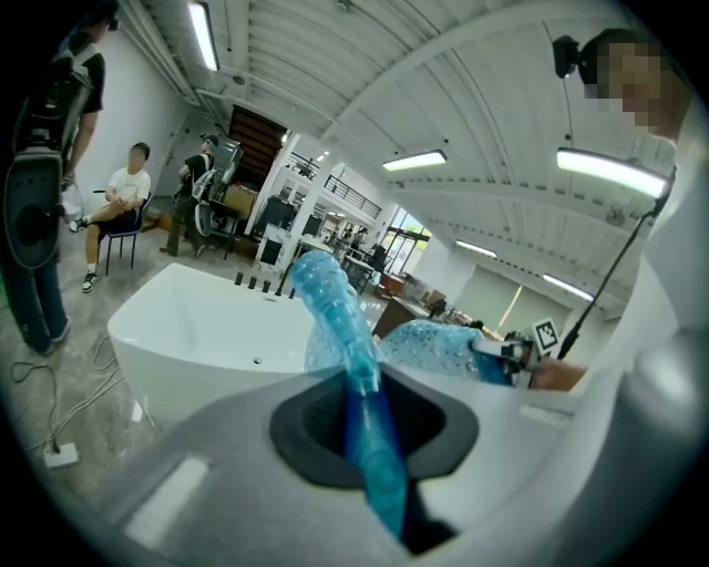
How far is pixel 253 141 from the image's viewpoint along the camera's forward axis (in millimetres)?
2741

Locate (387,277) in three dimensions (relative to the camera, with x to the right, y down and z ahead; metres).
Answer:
(0.750, -0.075, 4.807)

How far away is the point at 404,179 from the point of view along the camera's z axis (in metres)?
3.27

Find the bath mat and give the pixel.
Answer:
[371,444]

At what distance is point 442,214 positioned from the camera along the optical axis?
3939 millimetres

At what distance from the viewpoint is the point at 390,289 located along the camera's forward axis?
4.88m

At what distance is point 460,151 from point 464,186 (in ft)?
2.15

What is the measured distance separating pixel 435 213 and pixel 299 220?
3436 mm

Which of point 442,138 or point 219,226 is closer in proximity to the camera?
point 442,138

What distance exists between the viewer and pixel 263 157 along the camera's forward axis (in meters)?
3.20

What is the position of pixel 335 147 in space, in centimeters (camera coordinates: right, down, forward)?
(-53.5, -269.3, 285.5)

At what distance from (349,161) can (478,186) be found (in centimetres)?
254.6

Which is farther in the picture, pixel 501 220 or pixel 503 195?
pixel 501 220

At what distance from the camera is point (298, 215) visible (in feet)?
10.17

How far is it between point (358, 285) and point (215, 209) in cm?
362.9

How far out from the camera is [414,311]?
2.02 metres

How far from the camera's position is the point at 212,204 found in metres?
1.97
